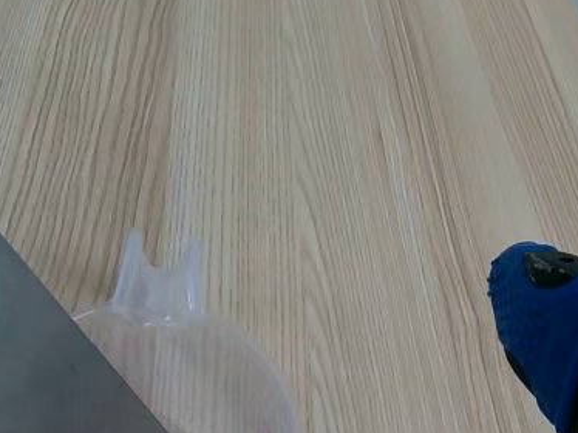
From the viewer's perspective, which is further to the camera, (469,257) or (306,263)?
(469,257)

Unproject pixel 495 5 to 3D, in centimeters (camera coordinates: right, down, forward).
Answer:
(19.2, -19.6, 56.6)

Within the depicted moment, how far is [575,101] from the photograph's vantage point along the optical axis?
0.51m

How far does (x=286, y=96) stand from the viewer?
409 millimetres

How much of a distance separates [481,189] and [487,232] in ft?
0.12

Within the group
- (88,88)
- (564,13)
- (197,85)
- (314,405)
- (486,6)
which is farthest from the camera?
(564,13)

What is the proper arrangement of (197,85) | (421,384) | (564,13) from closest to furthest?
1. (421,384)
2. (197,85)
3. (564,13)

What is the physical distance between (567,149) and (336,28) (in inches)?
7.97

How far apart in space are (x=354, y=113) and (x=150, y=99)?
137 mm

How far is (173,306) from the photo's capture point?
0.967 ft

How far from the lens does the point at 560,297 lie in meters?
0.09

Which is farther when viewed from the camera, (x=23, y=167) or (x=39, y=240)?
(x=23, y=167)

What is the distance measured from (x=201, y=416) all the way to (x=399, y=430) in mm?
97

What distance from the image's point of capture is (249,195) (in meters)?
0.35

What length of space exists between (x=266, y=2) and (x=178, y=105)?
0.14 meters

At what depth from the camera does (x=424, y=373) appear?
313mm

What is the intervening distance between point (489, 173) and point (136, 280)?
0.842 ft

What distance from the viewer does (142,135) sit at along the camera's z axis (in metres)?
0.35

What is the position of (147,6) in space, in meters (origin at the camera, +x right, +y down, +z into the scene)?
(-0.097, -0.143, 0.422)

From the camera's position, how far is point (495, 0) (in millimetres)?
570

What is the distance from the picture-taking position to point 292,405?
0.921 feet

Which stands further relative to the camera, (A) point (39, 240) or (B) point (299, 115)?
(B) point (299, 115)

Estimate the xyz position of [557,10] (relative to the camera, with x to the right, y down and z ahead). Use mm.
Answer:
(264, -203, 597)
